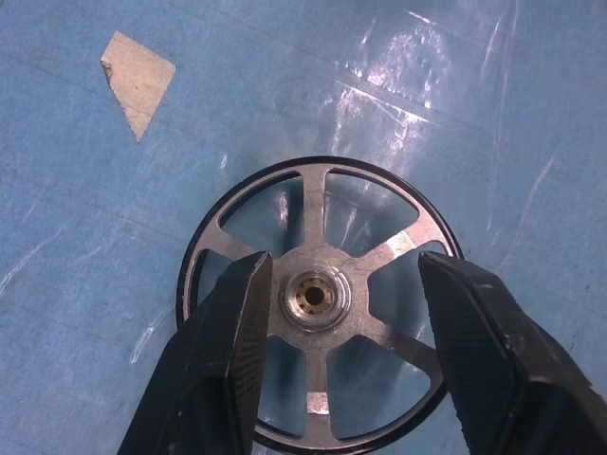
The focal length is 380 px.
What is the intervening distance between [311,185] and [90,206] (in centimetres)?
7.5

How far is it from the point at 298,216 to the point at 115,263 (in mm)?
63

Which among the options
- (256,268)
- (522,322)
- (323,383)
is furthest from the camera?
(323,383)

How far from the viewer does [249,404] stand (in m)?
0.07

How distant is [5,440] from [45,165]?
0.09 meters

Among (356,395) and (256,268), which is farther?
(356,395)

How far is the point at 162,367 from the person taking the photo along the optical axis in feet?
0.21

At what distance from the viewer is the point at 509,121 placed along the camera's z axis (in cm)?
14.0

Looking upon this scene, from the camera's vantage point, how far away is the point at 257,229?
127mm

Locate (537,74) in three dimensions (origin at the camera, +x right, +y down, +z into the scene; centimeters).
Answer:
(9.0, -6.1, 14.2)

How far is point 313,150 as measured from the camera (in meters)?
0.13

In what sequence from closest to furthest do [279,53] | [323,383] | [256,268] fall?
[256,268]
[323,383]
[279,53]

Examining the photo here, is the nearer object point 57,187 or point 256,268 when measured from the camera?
point 256,268

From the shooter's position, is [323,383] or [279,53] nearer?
[323,383]

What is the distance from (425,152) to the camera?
0.444ft

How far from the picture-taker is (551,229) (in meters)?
0.14

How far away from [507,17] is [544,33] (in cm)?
1.6

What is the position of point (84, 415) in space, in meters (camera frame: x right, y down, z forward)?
(-0.072, 0.061, 0.120)

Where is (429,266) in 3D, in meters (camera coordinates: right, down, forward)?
(0.034, 0.010, 0.100)

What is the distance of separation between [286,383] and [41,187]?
10.5cm

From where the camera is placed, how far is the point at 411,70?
13.7 cm

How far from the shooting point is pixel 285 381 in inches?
4.73

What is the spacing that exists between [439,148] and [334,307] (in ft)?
0.23
